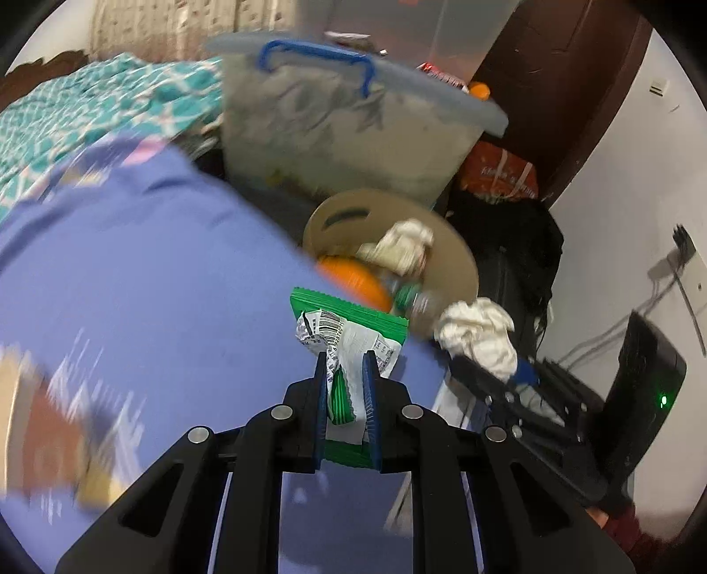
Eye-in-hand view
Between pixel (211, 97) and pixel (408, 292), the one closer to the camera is pixel (408, 292).
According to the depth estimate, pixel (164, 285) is 0.188m from the camera.
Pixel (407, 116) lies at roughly 0.272m from the camera.
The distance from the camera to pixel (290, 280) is 0.217m.
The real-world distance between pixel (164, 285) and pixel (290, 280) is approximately 0.109m.
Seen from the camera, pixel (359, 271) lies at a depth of 0.288m.
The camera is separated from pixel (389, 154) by 0.325m.
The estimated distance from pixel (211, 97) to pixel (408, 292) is 0.577m.
